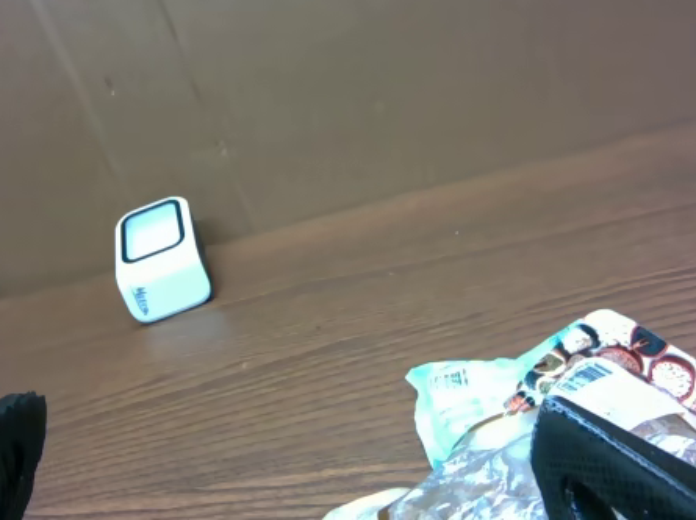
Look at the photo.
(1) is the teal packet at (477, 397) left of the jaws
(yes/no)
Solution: No.
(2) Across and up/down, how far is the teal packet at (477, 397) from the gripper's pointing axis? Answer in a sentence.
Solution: The sideways and vertical offset from the gripper's axis to the teal packet at (477, 397) is 10.5 cm right and 12.5 cm down.
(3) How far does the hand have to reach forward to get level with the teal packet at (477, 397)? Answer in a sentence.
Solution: The forward offset of the teal packet at (477, 397) from the gripper's fingertips along the gripper's axis is 14.6 cm.
